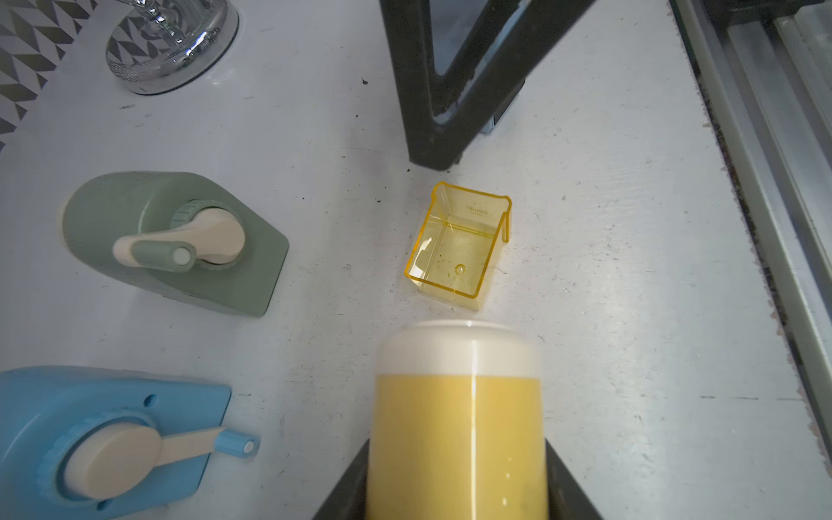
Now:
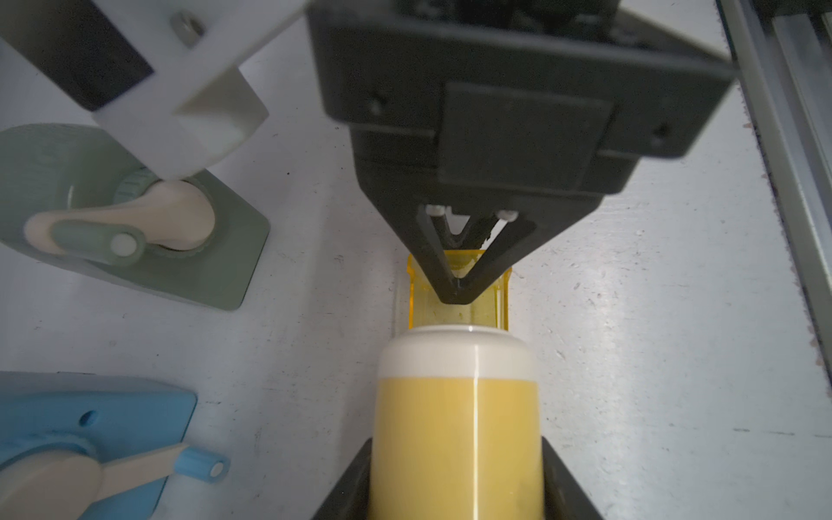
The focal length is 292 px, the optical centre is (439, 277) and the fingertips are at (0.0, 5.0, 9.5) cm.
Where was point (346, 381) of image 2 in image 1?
[355, 371]
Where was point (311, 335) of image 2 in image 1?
[325, 334]
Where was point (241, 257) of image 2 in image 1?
[266, 270]
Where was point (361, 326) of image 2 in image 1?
[367, 323]
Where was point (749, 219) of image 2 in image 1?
[710, 208]
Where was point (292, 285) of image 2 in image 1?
[308, 292]
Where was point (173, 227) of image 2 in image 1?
[214, 244]
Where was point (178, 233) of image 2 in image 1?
[217, 249]
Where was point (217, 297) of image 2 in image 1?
[247, 304]
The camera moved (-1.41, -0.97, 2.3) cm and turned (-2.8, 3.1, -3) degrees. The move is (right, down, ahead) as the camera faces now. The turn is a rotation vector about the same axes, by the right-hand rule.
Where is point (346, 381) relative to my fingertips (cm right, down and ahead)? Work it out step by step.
In image 1: (355, 371)
Lens distortion: small
Corrected for the turn = (355, 371) rotated by (2.8, -3.1, 3) degrees = (334, 352)
Parallax in y = 352 - 381 = -29 px
Pixels from centre = 352 - 277 = 75 px
Depth = (focal length * move down - pixels from centre * move ahead) / parallax = (292 * (-0.97) - 75 * 2.3) / (-29) = (-283.24 - 172.5) / (-29) = -455.74 / (-29) = 15.7 cm
Right of the camera ~ -5.1 cm
Down from the camera ~ 5.2 cm
From the fingertips = (right, down, depth) - fingertips = (-5.1, 5.2, 15.7) - (0.0, 5.0, 9.5) = (-5.1, 0.2, 6.2) cm
Between the fingers? no
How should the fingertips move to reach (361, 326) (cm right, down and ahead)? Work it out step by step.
In image 1: (367, 323)
Lens distortion: small
Corrected for the turn = (367, 323) rotated by (2.8, -3.1, 3) degrees = (349, 305)
Parallax in y = 305 - 326 = -21 px
Pixels from centre = 305 - 277 = 28 px
Depth = (focal length * move down - pixels from centre * move ahead) / parallax = (292 * (-0.97) - 28 * 2.3) / (-21) = (-283.24 - 64.4) / (-21) = -347.64 / (-21) = 16.6 cm
Right of the camera ~ -4.4 cm
Down from the camera ~ 2.6 cm
From the fingertips = (right, down, depth) - fingertips = (-4.4, 2.6, 16.6) - (0.0, 5.0, 9.5) = (-4.4, -2.4, 7.1) cm
Between the fingers? no
